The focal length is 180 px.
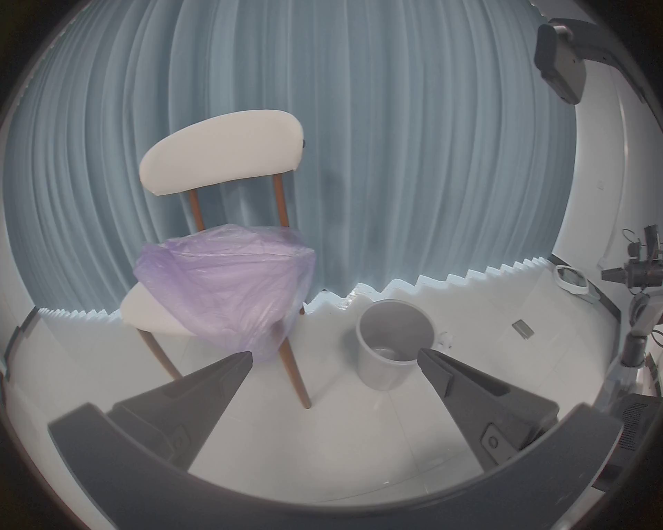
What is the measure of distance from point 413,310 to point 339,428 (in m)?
0.46

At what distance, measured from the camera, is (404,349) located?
1.965ft

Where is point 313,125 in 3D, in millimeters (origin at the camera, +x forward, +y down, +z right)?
(530, -494, -61)

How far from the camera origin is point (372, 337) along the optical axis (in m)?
0.61

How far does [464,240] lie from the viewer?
0.83 metres

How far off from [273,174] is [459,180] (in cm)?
83.7

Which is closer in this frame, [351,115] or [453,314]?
[351,115]

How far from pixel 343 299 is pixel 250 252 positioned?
2.089 feet

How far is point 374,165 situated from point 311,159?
0.26 meters

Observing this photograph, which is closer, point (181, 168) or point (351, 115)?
point (181, 168)

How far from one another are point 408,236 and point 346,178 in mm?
448

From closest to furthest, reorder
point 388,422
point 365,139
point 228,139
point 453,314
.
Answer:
point 228,139 → point 388,422 → point 365,139 → point 453,314

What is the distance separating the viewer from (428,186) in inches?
28.61

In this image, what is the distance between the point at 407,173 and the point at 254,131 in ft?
1.93

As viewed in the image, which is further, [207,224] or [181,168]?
[207,224]

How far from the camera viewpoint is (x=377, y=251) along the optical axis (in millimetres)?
851

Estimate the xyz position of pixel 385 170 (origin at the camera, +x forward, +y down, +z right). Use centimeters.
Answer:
(65.6, -38.4, 22.2)

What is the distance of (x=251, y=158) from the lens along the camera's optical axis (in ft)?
1.32

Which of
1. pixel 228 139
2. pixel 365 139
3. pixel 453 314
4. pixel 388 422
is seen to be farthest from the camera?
pixel 453 314

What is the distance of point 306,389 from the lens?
1.753 ft

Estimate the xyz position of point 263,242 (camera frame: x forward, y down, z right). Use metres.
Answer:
(0.385, -0.052, -0.149)

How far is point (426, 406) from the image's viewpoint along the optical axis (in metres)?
0.47

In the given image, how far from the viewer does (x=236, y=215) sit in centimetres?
60.6
